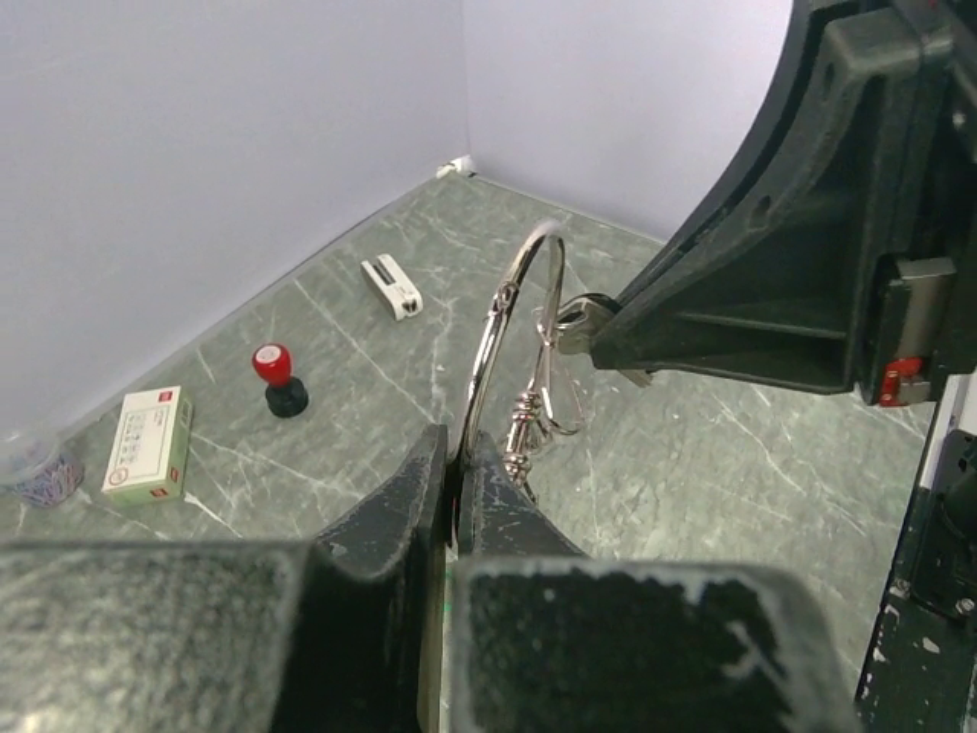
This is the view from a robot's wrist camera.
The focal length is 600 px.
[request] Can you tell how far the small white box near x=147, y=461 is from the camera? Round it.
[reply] 21 inches
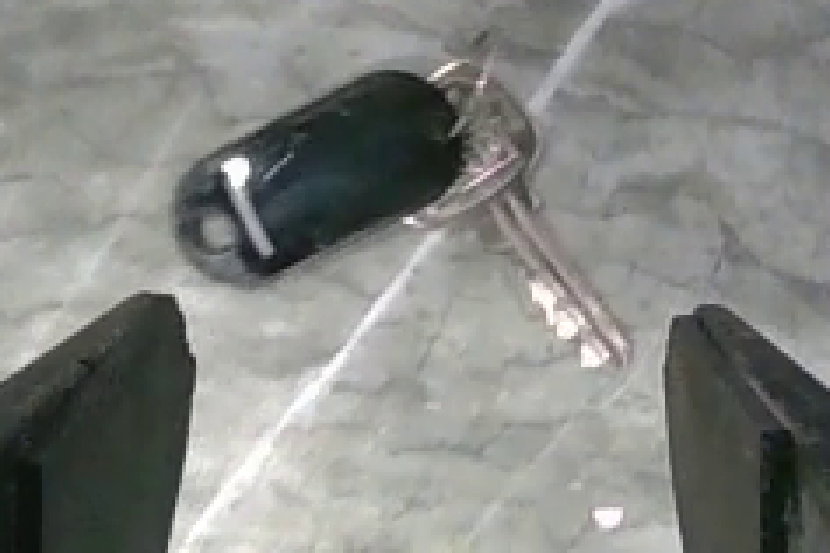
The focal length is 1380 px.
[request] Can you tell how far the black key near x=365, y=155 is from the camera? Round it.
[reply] 8 inches
